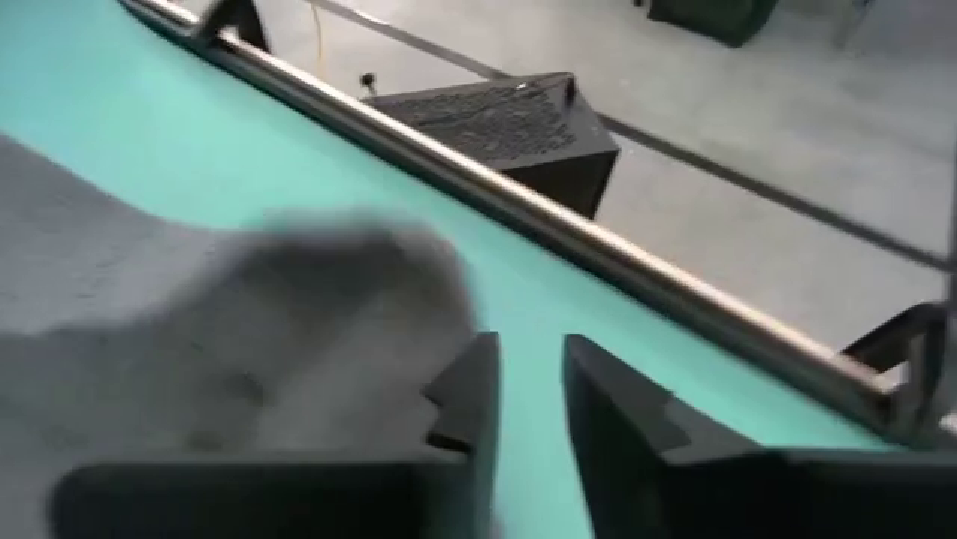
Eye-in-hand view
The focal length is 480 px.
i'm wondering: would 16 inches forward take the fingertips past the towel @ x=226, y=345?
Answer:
yes
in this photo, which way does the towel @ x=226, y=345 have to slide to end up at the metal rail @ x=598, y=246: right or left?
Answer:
right
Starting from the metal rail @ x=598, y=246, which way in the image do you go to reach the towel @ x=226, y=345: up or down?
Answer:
down
